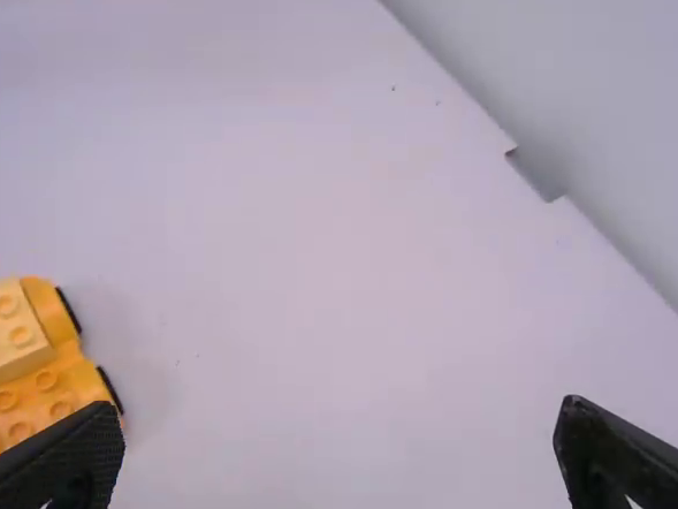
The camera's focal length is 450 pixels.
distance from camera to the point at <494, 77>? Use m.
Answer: 0.483 m.
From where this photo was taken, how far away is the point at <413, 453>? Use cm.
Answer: 25.8 cm.
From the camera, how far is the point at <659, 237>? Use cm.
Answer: 41.3 cm.
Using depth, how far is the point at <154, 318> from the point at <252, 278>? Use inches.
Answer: 2.5 in.
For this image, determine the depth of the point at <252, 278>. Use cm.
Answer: 28.5 cm.
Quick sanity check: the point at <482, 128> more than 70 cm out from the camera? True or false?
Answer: False.
